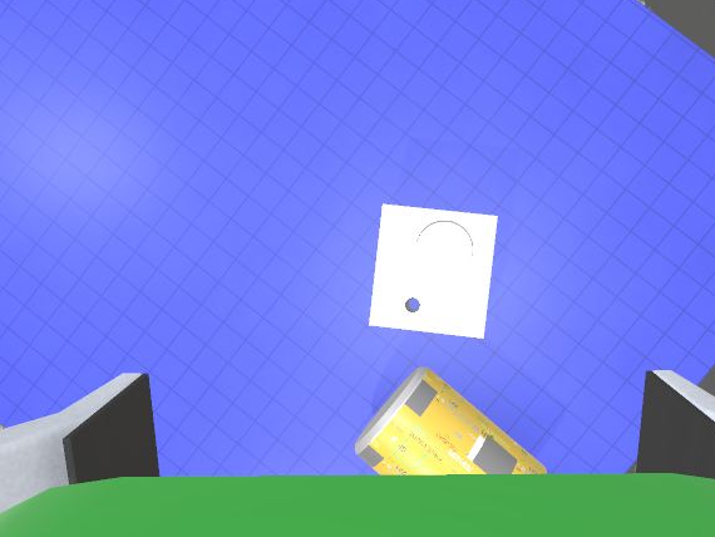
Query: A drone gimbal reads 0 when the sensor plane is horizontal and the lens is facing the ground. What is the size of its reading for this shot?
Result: 8°.
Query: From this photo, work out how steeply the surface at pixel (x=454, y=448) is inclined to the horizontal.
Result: 22°.
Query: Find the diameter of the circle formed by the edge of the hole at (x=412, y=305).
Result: 1.0 cm.
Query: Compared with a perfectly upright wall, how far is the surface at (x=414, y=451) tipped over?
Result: 86°.
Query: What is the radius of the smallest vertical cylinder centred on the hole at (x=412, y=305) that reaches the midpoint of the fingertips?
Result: 1.8 cm.
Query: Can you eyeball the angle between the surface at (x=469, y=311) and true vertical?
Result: 90°.
